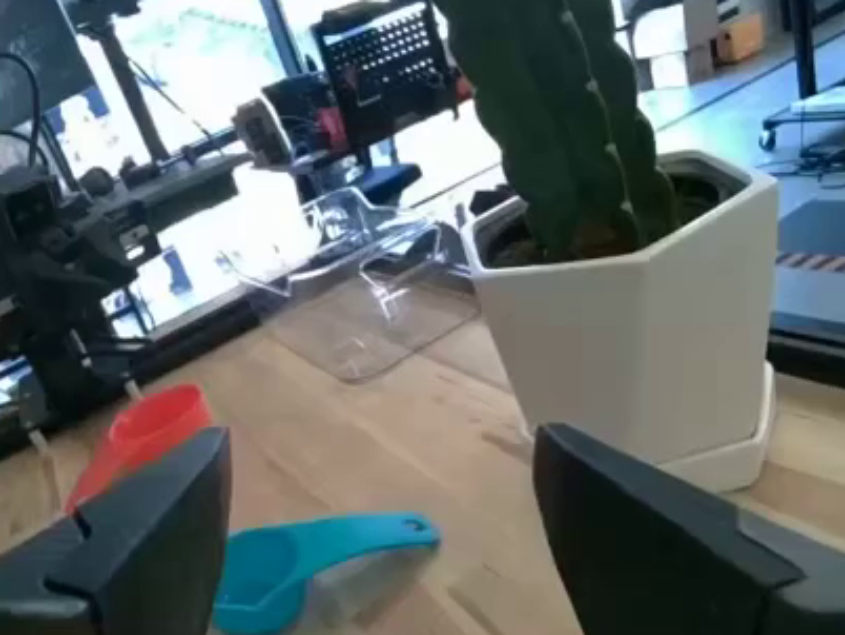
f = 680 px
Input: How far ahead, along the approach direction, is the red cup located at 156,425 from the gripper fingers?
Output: Around 37.2 centimeters forward.
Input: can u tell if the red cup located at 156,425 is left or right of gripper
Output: That's left.
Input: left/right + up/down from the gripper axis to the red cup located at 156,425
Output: It's 14.1 centimeters left and 19.3 centimeters down.
